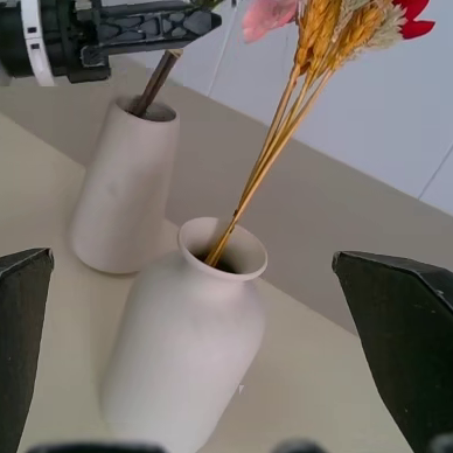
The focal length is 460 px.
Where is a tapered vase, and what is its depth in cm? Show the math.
Pixel: (124, 193)
Opposite edges: (109, 272), (138, 95)
Span in pixels = √((138 − 109)² + (272 − 95)²) = 179 px
Actual span ≈ 14.7 cm
Depth = focal length × actual span / span in pixels = 460 × 14.7 / 179 = 37.8 cm
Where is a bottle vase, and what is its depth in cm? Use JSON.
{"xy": [183, 346], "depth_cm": 23.3}
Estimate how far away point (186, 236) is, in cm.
24.7
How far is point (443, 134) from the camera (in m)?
0.66
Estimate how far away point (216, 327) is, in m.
0.23
